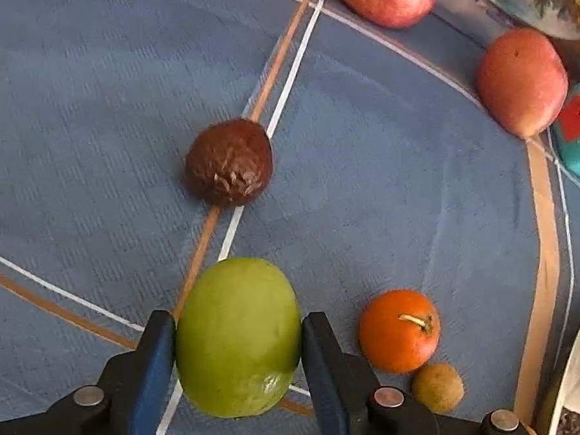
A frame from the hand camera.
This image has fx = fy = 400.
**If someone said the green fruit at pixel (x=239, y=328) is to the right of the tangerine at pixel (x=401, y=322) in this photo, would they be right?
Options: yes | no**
no

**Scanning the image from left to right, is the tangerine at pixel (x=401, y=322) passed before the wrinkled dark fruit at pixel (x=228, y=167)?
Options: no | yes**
no

